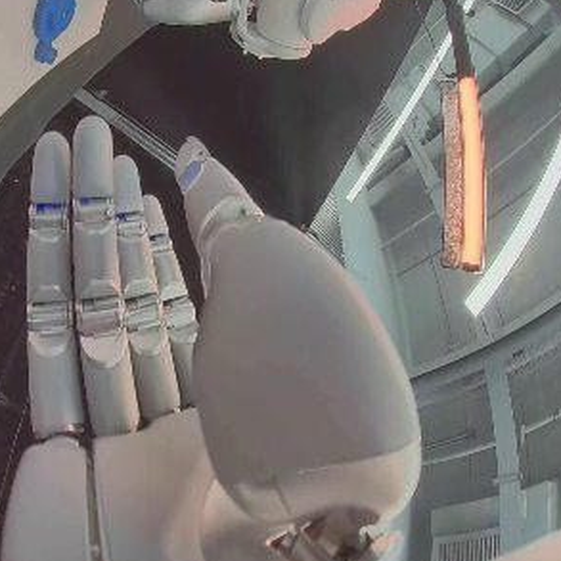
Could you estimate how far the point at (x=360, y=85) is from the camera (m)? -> about 1.19 m
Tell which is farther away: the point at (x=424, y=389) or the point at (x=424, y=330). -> the point at (x=424, y=330)
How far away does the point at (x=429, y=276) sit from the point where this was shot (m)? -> about 2.71 m
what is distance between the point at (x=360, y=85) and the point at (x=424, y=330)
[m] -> about 2.22 m
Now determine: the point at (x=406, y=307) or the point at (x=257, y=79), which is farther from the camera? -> the point at (x=406, y=307)
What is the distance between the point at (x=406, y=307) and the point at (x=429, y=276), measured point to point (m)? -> about 0.37 m
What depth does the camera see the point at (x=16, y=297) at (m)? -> about 0.49 m
